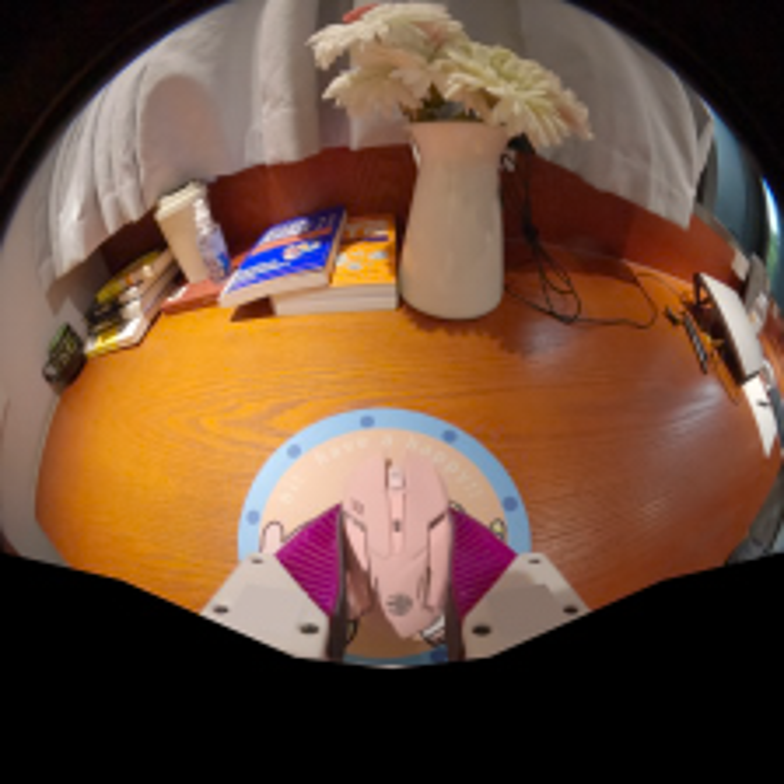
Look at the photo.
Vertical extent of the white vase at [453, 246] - 202 mm
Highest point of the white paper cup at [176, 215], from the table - 174 mm
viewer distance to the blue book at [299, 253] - 338 mm
